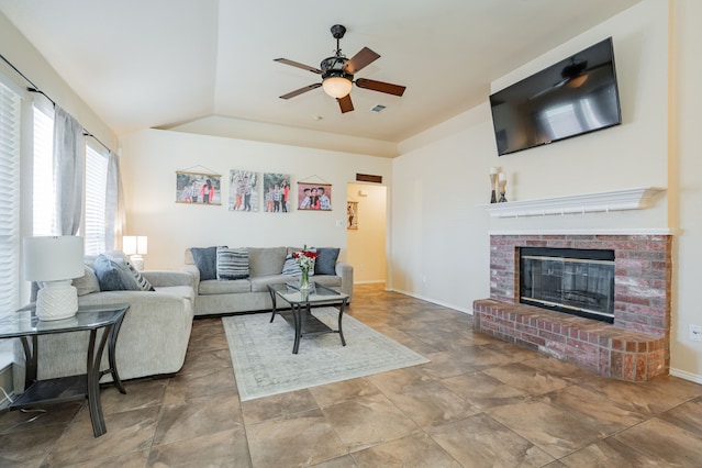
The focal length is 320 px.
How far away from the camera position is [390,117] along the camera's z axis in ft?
17.1

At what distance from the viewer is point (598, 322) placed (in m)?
2.96

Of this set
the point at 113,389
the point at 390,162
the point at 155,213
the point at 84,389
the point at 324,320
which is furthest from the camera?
the point at 390,162

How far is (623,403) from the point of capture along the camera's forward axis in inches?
83.5

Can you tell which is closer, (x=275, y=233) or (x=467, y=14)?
(x=467, y=14)

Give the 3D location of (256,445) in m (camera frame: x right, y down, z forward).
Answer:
(-0.49, 1.09, 1.68)

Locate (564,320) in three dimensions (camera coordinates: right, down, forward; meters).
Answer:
(2.00, 0.81, 3.04)

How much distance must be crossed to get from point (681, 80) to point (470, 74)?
6.13 feet

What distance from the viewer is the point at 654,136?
8.56 ft

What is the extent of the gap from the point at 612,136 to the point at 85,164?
17.3 ft

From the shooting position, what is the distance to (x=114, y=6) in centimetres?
228

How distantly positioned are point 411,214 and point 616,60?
353 centimetres

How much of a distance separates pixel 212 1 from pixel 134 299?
2364 mm

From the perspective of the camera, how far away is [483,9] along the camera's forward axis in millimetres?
2689

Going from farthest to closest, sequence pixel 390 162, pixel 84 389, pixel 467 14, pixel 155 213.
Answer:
pixel 390 162, pixel 155 213, pixel 467 14, pixel 84 389

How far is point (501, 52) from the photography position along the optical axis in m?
3.35

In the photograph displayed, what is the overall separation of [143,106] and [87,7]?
1901 millimetres

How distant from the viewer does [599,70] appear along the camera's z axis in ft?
9.17

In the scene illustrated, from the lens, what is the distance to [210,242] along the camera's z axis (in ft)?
16.8

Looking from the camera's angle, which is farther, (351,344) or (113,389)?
(351,344)

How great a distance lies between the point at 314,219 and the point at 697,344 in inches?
190

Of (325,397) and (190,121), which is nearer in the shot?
(325,397)

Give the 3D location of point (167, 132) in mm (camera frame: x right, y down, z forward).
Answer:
(-2784, -1541, 4917)
